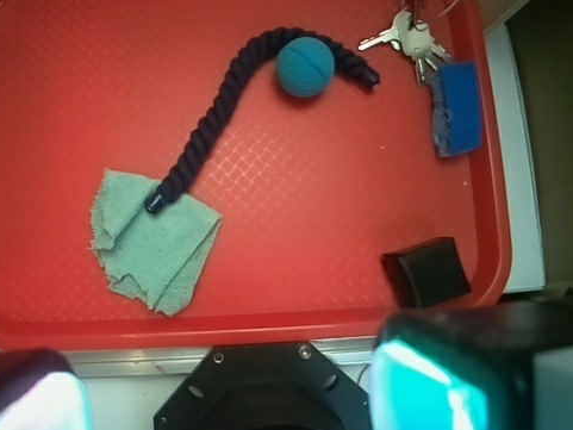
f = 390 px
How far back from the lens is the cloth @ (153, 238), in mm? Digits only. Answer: 269
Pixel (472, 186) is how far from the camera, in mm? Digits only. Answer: 319
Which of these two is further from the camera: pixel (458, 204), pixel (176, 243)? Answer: pixel (458, 204)
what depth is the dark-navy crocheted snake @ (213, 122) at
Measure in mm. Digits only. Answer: 281
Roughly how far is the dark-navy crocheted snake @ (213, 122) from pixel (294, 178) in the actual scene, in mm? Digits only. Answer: 72
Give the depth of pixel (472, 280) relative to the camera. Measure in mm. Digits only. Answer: 309
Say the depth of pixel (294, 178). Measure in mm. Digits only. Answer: 298
